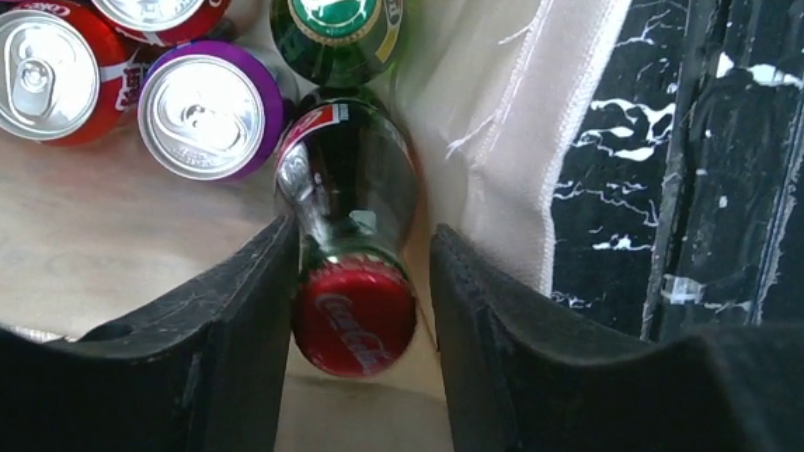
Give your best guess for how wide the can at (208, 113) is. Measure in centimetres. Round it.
6 centimetres.
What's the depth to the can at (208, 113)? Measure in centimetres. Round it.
24 centimetres.
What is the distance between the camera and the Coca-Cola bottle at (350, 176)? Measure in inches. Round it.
6 inches.
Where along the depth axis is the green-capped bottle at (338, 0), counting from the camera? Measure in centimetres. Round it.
16 centimetres.
